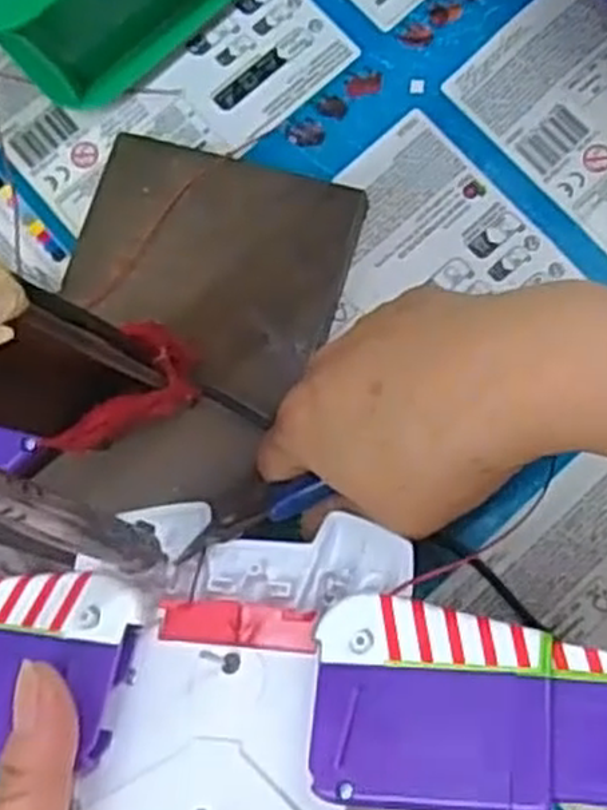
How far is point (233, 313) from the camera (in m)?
0.349
